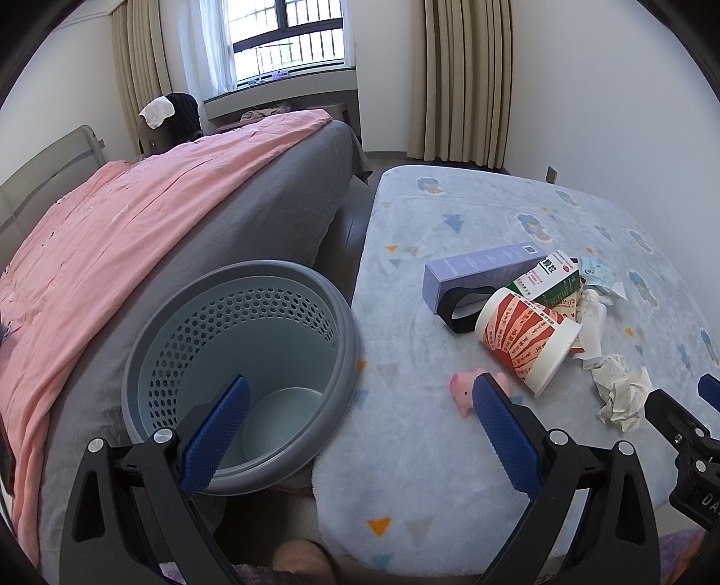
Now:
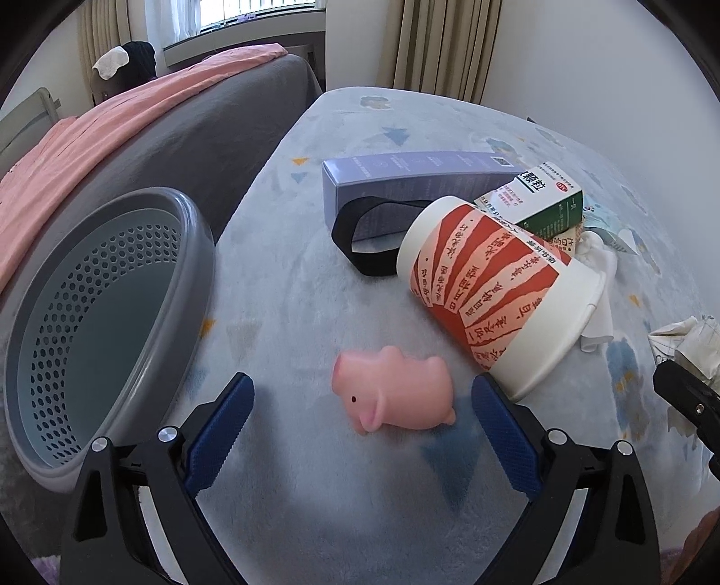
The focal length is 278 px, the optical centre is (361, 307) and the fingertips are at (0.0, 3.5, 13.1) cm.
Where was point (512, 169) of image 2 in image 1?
[537, 255]
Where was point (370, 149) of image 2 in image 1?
[439, 238]
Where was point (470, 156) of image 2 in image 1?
[510, 250]
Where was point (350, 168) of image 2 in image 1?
[445, 268]
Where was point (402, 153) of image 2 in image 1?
[471, 253]
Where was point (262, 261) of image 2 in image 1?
[391, 325]
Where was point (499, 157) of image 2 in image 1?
[528, 245]
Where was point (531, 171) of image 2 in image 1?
[548, 257]
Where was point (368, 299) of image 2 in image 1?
[458, 346]
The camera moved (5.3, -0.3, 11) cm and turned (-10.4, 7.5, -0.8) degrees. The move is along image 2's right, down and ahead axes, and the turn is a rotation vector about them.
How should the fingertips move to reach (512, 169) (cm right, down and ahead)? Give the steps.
In image 1: (537, 255)
Lens distortion: too large to triangulate
Depth ~ 16.3 cm
Right of the camera ~ 11.1 cm
Down from the camera ~ -10.1 cm
From the fingertips = (right, down, depth) - fingertips = (11.1, -10.1, 16.3) - (0.0, 3.5, 13.1) = (11.1, -13.6, 3.2) cm
Between the fingers? no
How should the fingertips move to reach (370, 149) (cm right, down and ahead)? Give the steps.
In image 1: (439, 238)
Lens distortion: too large to triangulate
Depth ~ 24.4 cm
Right of the camera ~ 0.8 cm
Down from the camera ~ -15.7 cm
From the fingertips = (right, down, depth) - fingertips = (0.8, -15.7, 24.4) - (0.0, 3.5, 13.1) = (0.8, -19.2, 11.3) cm
Between the fingers? no
